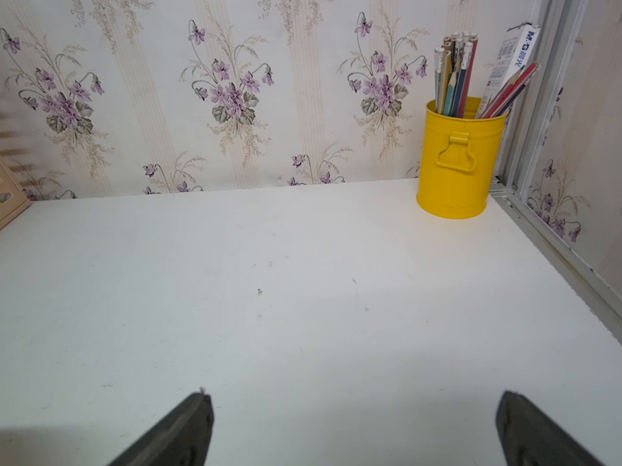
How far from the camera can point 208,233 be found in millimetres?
387

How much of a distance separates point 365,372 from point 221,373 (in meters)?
0.109

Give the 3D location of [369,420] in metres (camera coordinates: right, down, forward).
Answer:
(0.040, 0.117, 0.195)

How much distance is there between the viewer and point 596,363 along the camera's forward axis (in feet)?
0.663

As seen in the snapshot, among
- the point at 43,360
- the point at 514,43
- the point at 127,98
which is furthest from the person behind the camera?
the point at 127,98

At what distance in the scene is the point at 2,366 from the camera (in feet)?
0.875

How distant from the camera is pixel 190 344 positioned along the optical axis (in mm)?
259

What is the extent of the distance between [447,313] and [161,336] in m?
0.247

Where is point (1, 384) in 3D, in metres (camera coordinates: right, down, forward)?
(-0.228, 0.106, 0.253)

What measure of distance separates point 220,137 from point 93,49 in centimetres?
17.5

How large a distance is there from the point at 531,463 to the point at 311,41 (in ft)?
1.490

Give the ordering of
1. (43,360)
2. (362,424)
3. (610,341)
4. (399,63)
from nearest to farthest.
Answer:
(362,424) → (610,341) → (43,360) → (399,63)

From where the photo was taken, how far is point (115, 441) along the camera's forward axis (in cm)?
20.7

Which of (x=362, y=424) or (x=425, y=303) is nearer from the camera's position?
(x=362, y=424)

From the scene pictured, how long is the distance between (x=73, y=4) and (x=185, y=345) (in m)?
0.417

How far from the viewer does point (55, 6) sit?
0.410 metres

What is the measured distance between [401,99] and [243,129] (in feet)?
0.791

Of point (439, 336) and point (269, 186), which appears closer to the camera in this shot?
point (439, 336)

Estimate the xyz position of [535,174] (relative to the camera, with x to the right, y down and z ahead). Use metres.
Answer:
(0.358, -0.087, 0.438)

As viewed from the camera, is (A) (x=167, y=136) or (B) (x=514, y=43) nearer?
(B) (x=514, y=43)

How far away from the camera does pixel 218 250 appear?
0.358 m

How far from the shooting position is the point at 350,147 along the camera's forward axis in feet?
1.574

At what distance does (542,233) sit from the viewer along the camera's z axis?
393 mm
